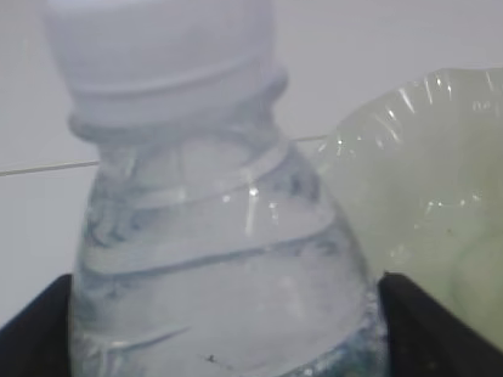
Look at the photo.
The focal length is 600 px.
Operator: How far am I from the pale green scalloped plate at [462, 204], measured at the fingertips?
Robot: roughly 20.8 centimetres
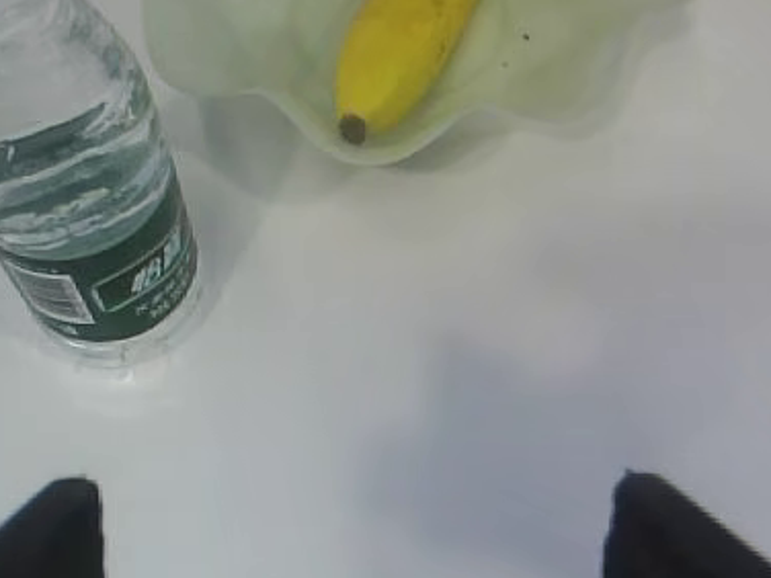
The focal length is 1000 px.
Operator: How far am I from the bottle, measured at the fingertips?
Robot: roughly 16.0 centimetres
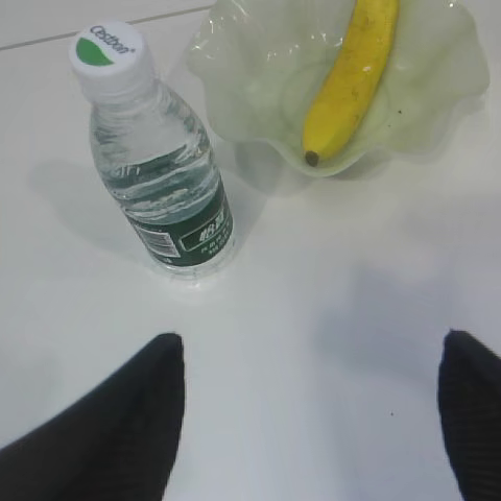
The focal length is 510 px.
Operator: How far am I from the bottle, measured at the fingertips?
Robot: roughly 16.2 centimetres
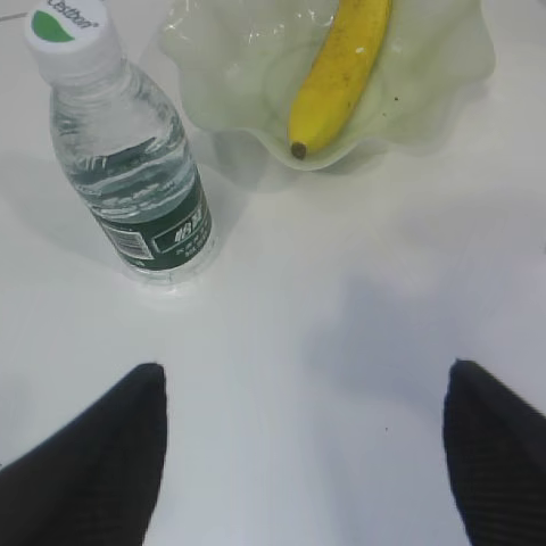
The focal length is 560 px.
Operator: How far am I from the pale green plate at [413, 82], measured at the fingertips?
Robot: roughly 34.5 centimetres
